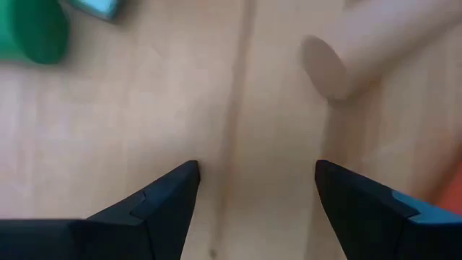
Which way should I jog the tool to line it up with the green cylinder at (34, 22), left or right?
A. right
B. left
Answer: B. left
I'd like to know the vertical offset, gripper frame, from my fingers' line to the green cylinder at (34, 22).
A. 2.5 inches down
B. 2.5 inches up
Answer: B. 2.5 inches up
